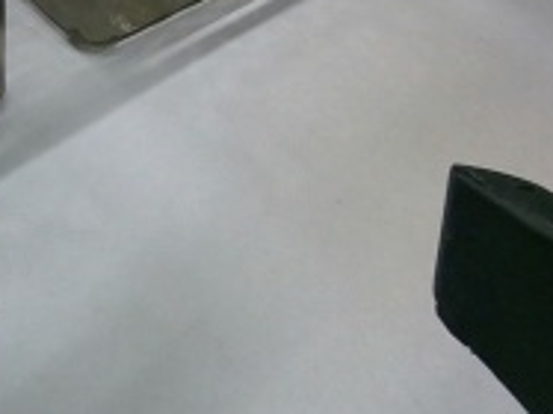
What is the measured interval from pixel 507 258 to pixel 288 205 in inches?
4.99

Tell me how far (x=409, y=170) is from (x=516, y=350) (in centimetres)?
15.5

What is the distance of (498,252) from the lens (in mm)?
91

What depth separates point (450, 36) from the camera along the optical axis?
0.30m

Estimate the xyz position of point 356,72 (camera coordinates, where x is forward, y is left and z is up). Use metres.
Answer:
(0.265, -0.031, 0.055)

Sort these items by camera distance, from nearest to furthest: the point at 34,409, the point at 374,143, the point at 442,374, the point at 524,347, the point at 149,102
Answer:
the point at 524,347 < the point at 34,409 < the point at 442,374 < the point at 149,102 < the point at 374,143

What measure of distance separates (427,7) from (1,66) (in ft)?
0.67

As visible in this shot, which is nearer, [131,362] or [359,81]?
[131,362]

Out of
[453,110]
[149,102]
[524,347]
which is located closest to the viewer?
[524,347]

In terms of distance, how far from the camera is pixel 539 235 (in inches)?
3.31

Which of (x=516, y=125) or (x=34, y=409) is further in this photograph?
(x=516, y=125)

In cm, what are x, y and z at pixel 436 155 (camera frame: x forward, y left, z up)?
(25.1, -5.7, 2.0)

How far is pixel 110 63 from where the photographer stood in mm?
225

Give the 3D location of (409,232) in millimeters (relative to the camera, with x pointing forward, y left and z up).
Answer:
(224, -42, -8)

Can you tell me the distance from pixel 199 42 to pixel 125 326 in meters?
0.12

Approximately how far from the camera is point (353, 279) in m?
0.20

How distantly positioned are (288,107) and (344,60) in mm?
42

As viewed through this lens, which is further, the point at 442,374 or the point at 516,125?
the point at 516,125

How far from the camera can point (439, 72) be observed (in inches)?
11.12

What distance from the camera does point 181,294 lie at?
0.18 metres

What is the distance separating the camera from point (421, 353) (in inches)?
7.80

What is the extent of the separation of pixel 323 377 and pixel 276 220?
51 millimetres

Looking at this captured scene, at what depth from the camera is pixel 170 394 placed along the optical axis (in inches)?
6.50
